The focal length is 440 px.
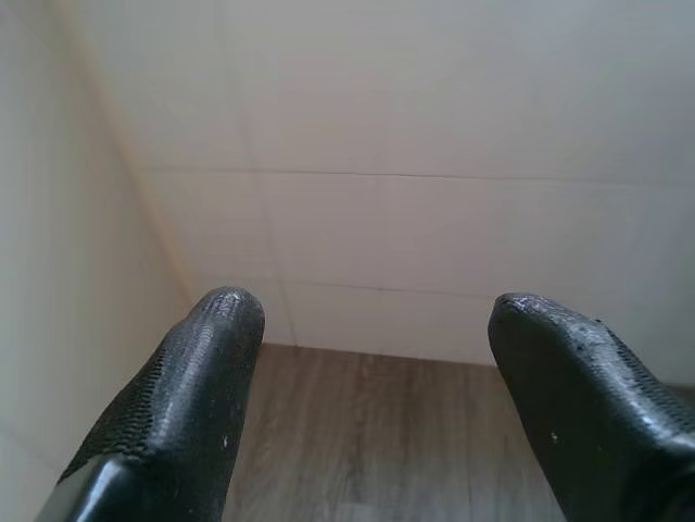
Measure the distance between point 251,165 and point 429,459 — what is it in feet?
1.943

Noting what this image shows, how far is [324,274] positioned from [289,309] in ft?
0.427

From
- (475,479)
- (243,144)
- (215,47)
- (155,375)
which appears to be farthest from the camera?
(475,479)

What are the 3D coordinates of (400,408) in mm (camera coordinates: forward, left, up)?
(870, -101, -292)

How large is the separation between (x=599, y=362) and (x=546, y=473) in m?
0.027

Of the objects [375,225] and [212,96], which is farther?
[375,225]

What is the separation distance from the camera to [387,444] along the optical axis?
82.2 cm

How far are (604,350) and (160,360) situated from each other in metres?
0.070

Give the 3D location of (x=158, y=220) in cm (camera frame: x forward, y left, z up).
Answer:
(75.8, 32.8, 6.9)

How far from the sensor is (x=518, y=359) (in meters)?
0.092

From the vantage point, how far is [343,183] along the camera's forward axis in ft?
2.125

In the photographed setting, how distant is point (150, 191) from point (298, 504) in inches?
22.96

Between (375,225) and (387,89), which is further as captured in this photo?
(375,225)

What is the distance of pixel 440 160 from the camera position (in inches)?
23.65

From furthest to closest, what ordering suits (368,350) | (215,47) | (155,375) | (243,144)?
1. (368,350)
2. (243,144)
3. (215,47)
4. (155,375)

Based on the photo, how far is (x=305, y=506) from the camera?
756mm

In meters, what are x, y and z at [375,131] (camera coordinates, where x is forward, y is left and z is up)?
(0.582, -0.035, 0.170)

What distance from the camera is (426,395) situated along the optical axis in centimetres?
88.4

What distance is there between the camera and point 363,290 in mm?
813

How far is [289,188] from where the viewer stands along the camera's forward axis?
670 millimetres

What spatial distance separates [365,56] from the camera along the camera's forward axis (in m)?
0.516

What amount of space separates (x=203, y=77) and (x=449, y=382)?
2.314 ft

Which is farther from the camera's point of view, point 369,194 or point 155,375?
point 369,194
